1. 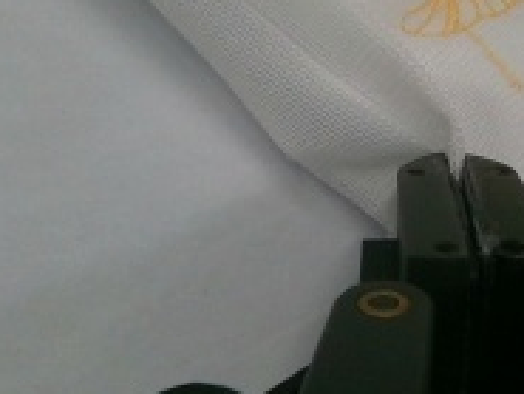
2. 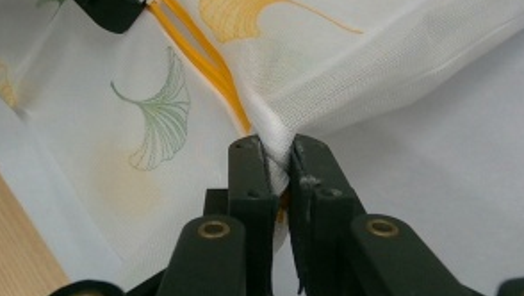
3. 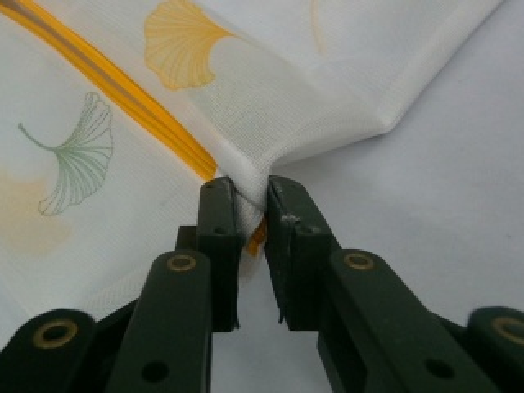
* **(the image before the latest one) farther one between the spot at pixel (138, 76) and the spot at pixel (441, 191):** The spot at pixel (138, 76)
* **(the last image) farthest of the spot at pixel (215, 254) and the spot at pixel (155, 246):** The spot at pixel (155, 246)
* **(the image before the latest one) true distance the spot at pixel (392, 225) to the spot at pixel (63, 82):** 21.7 cm
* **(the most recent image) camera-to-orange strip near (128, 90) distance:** 15.6 cm
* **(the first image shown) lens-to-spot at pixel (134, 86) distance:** 11.1 cm
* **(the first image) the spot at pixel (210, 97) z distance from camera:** 11.3 cm
